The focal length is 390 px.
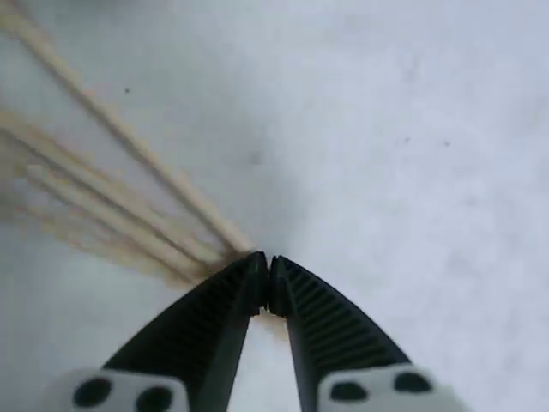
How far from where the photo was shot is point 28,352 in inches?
5.66

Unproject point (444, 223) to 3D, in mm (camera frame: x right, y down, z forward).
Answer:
(55, 6, 134)

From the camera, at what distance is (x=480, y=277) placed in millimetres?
139

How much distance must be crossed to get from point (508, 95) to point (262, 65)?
0.079 m

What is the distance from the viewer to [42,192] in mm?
130

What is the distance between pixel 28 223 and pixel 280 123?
9.2 centimetres

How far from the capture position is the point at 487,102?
12.5 centimetres

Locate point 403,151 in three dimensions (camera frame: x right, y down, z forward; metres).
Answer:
(0.040, -0.018, 0.129)

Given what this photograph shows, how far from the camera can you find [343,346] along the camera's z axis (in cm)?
8.9

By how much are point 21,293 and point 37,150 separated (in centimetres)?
5.3

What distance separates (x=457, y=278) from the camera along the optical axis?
139mm

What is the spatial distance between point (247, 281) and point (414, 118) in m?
0.075

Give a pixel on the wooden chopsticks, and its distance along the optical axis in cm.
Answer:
(129, 140), 12.7 cm

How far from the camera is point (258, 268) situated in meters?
0.122

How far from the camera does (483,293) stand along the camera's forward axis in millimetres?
140
